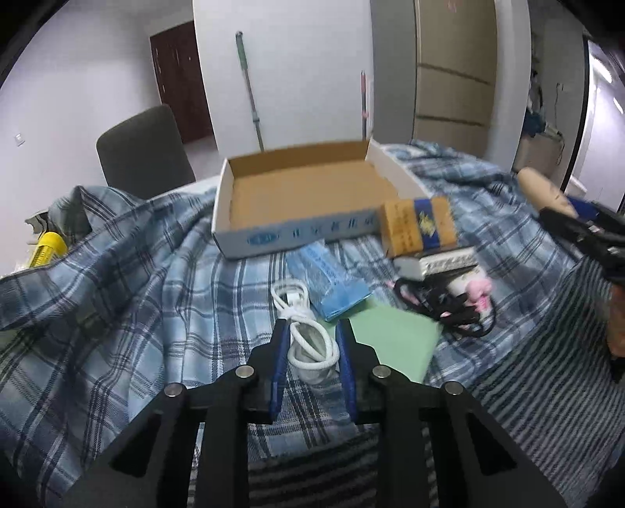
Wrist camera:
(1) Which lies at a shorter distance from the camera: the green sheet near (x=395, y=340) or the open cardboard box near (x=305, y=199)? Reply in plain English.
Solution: Going with the green sheet.
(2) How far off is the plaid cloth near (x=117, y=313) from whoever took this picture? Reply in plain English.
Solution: That's 19.3 centimeters.
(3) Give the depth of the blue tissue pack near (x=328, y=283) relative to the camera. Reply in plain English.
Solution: The depth is 18.4 centimeters.
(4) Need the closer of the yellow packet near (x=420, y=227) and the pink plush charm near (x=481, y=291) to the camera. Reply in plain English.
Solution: The pink plush charm, by the look of it.
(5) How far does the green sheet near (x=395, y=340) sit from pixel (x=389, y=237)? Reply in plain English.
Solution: Looks like 9.9 centimeters.
